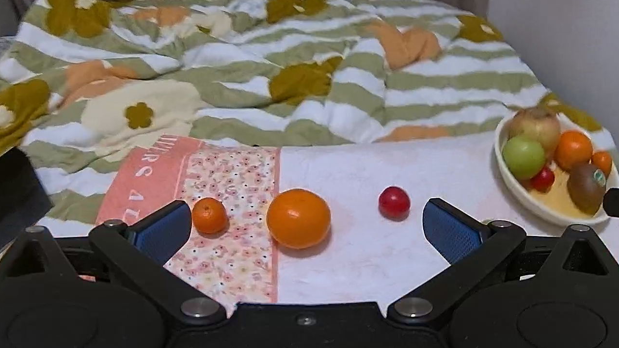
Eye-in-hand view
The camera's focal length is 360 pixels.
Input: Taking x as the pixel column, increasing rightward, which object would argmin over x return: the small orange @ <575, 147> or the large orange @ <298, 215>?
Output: the large orange
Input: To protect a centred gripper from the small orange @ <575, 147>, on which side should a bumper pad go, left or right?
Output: right
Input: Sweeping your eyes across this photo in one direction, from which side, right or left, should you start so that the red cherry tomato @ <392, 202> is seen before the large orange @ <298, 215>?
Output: right
